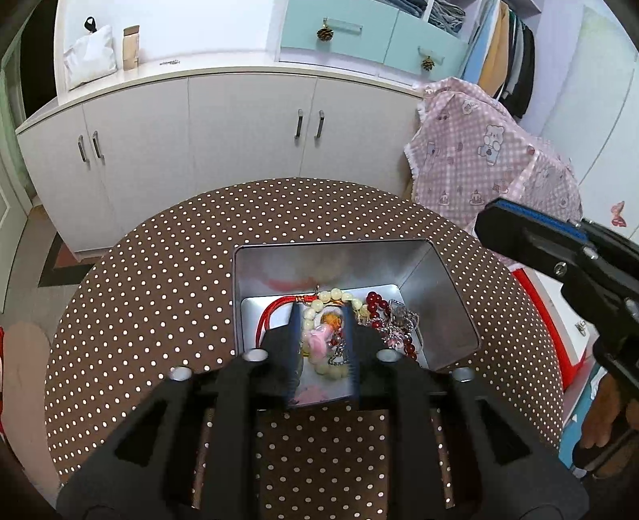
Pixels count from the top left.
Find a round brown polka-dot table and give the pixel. <159, 303>
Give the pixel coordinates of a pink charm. <318, 340>
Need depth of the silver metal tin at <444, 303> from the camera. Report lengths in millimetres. approx. 161 mm
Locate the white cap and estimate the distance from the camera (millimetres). I'd need a view that shows the white cap, and this one doesn't.
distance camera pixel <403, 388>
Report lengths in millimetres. approx. 63 mm
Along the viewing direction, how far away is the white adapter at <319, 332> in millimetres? I can't answer that: there isn't a white adapter in the photo.
